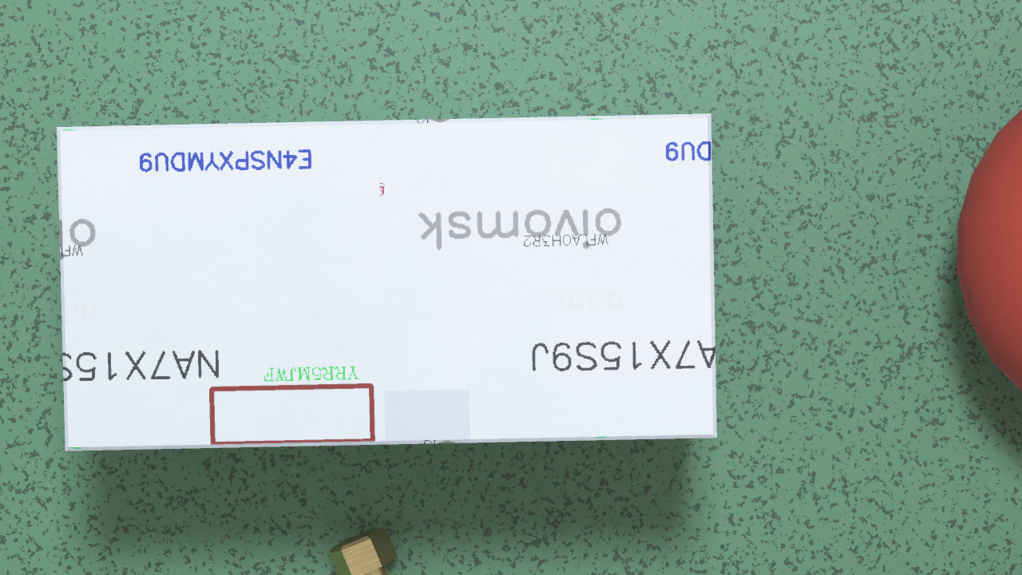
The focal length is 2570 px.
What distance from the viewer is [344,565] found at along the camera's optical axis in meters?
0.591

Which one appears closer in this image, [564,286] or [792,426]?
[564,286]

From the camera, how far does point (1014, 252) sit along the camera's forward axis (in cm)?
53.8

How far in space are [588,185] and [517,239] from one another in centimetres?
1.8

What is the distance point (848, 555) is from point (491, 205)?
0.462 feet

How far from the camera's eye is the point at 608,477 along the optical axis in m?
0.601

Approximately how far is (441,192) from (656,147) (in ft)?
0.146

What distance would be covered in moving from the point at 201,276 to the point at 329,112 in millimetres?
89

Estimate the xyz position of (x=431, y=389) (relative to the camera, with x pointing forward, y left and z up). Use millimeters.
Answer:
(522, 16, -21)

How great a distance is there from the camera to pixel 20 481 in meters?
0.602

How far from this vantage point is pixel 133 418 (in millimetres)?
522

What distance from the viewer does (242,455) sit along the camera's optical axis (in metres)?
0.601

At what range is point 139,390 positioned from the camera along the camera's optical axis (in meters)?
0.522

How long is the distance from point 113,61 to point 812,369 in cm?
17.8

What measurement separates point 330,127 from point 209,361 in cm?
5.3

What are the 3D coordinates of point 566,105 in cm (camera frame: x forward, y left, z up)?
(59.8, -1.3, 4.2)

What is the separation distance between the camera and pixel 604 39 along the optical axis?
59.8 cm

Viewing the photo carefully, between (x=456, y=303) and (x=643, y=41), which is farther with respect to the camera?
(x=643, y=41)

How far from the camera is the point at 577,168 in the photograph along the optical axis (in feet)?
1.707

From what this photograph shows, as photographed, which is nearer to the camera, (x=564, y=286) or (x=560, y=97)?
(x=564, y=286)

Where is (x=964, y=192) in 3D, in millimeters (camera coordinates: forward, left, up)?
(599, -106, 22)
